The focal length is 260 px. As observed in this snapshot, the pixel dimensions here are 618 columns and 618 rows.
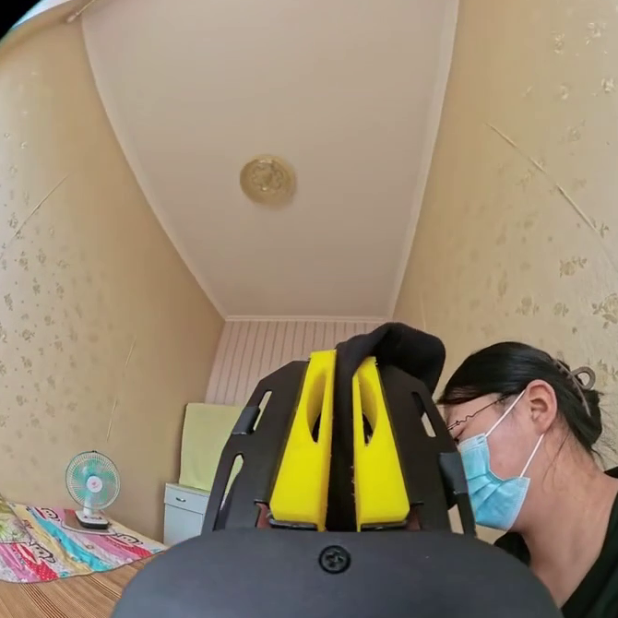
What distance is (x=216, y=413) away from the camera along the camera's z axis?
322.5cm

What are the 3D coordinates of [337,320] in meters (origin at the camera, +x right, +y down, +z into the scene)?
(0.452, 0.182, 4.203)

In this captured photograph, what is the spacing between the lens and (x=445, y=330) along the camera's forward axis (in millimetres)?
1719

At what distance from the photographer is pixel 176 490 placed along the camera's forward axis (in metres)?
2.52

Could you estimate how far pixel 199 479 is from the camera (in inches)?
107.28

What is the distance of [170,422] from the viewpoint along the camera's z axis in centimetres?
297.8

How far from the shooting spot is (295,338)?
13.486 ft

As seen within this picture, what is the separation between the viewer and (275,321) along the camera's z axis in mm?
4357

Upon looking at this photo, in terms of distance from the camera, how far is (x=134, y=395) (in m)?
2.51

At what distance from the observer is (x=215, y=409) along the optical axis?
327.1 cm
